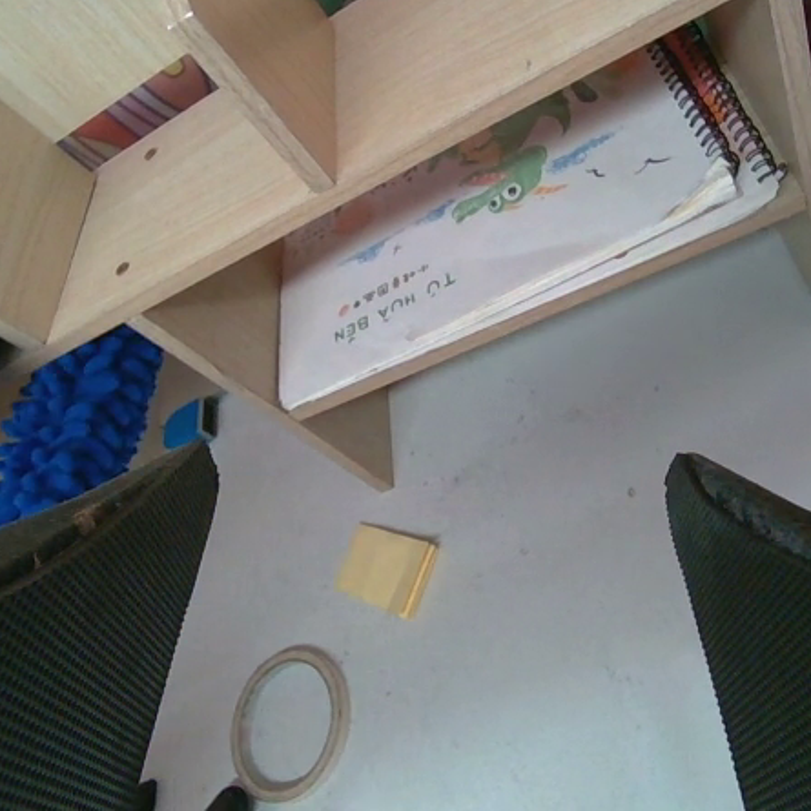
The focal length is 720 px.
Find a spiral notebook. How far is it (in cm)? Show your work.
Pixel: (500, 226)
Endpoints: (281, 341), (731, 105)
Apparent size = sqrt((731 - 281)^2 + (341 - 105)^2) = 508 px
Actual size: about 29.4 cm
Distance from the camera = focal length * actual size / apparent size = 720 * 29.4 / 508 = 41.7 cm
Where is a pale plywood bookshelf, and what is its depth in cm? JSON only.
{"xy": [492, 22], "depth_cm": 31.2}
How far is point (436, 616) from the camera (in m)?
0.47
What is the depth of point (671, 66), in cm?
40.2
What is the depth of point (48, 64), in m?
0.39
